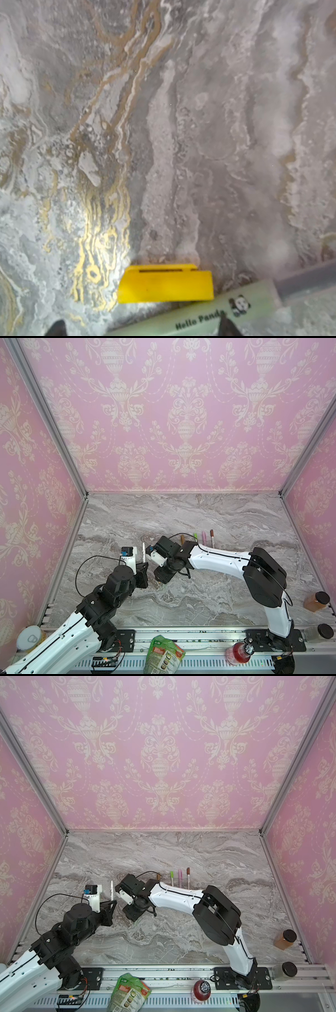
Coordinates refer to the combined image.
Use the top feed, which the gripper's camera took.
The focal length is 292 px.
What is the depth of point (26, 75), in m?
0.142
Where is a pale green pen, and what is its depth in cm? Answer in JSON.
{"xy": [190, 320], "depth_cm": 12.3}
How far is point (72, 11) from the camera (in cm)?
13.5
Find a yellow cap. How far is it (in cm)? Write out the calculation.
Location: (165, 285)
Edges: (118, 285), (212, 282)
Size in the image = sqrt((212 - 118)^2 + (285 - 282)^2) = 94 px
Physical size: about 4.1 cm
Distance = focal length * physical size / size in the image = 292 * 4.1 / 94 = 12.7 cm
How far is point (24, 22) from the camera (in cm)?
14.0
